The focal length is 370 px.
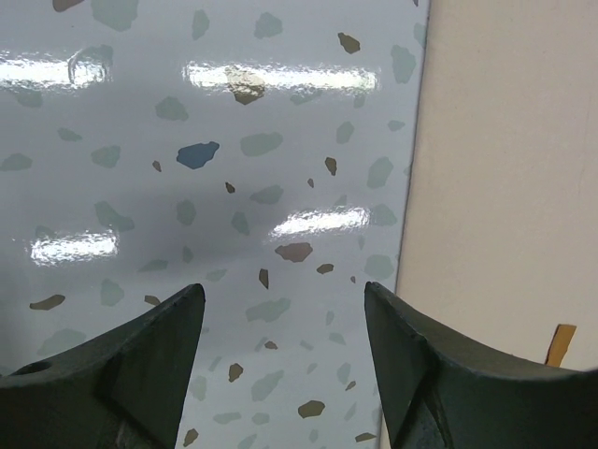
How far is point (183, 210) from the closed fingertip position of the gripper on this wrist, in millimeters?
64

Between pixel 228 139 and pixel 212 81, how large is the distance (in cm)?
2.6

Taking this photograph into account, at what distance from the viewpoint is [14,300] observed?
0.523ft

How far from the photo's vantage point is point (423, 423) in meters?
0.083

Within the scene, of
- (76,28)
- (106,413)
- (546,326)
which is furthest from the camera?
(546,326)

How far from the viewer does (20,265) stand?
0.156m

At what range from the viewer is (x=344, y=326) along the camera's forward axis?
228mm

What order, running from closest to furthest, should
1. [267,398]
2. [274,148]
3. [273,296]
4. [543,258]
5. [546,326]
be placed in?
[274,148] → [273,296] → [267,398] → [543,258] → [546,326]

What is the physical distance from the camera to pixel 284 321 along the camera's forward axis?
0.211m

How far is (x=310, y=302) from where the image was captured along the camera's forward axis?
0.701ft

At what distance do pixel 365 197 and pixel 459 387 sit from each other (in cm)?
14.8

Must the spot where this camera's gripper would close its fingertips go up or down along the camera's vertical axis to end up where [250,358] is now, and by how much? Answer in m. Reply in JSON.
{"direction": "down", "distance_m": 0.052}

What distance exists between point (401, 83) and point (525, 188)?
120 mm

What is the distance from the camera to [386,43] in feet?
0.596

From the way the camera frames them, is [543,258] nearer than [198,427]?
No

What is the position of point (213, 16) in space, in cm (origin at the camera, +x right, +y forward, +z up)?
(-3.9, 15.3, 8.9)

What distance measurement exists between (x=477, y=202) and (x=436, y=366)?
0.184 m

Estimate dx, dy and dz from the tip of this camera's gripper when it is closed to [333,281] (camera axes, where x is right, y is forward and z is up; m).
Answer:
(0.025, 0.066, -0.007)

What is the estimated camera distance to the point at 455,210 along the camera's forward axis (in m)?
0.228

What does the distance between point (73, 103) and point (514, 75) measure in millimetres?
230

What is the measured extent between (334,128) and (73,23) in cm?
11.8

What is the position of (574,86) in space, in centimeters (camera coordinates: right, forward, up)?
(17.1, 22.9, 9.0)

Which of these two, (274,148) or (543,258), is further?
(543,258)

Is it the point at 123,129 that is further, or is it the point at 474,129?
the point at 474,129

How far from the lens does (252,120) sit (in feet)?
0.562

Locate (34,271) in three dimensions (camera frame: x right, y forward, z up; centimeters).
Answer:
(-12.0, 15.9, -1.9)

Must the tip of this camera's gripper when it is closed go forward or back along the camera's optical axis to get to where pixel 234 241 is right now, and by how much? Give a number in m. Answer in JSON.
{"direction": "forward", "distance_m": 0.038}
